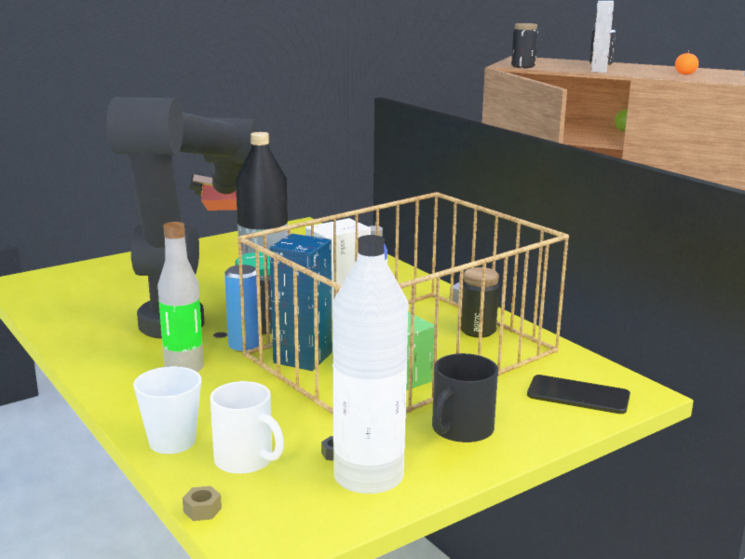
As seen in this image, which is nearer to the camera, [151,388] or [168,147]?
[151,388]

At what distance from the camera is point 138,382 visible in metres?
1.181

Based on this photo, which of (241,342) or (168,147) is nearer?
(168,147)

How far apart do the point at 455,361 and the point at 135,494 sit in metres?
1.575

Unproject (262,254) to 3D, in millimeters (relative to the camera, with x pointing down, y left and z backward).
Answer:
(-42, 187, -1541)

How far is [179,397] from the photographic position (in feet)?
3.753

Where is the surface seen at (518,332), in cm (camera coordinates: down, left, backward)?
(8.9, -24.5, -153.0)

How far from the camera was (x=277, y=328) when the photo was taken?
1.346 metres

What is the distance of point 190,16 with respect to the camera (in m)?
3.349

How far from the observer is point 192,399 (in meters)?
1.162

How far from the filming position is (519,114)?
8.952 feet

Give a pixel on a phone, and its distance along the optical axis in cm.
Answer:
(579,394), 132.5 cm

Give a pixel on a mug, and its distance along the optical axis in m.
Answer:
(243, 428), 1.118 m

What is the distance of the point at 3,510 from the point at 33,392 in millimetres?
642

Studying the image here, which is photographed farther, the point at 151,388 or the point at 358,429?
the point at 151,388

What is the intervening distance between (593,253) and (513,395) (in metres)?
0.462

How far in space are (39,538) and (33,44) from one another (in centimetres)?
174.3

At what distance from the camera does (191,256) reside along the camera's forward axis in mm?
1491

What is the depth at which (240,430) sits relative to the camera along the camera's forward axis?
111.9cm
